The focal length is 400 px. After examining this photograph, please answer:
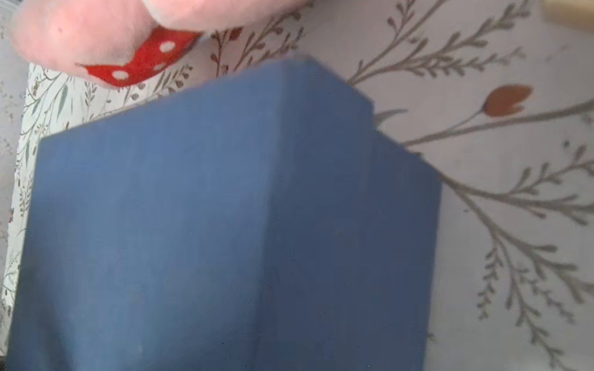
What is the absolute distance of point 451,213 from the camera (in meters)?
0.12

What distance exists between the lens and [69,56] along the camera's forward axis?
150 mm

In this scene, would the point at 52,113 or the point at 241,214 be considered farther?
the point at 52,113

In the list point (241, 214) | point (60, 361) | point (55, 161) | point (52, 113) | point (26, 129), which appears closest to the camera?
point (241, 214)

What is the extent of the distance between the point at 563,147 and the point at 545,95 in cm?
1.4

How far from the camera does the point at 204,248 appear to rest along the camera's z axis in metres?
0.07

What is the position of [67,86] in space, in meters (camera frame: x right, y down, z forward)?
(-0.208, -0.083, 0.341)

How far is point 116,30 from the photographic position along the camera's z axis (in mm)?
149

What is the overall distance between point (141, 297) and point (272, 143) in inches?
1.77

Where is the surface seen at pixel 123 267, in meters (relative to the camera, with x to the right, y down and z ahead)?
(-0.043, 0.019, 0.091)

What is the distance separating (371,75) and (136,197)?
0.09 metres

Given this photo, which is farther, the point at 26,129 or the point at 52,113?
the point at 26,129

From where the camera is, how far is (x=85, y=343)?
9.7 cm

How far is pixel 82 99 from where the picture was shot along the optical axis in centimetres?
31.5

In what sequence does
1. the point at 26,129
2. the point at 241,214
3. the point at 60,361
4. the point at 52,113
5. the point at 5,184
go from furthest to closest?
the point at 5,184
the point at 26,129
the point at 52,113
the point at 60,361
the point at 241,214

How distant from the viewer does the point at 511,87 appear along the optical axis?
0.402 ft

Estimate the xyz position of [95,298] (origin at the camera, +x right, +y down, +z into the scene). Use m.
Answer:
(-0.055, 0.029, 0.098)

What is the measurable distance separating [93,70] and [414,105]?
0.504 feet

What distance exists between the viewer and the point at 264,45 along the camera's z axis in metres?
0.19

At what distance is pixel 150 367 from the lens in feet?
0.25

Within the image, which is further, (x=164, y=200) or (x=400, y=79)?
(x=400, y=79)

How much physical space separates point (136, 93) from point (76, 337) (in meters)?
0.19

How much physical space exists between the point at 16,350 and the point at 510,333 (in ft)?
0.52
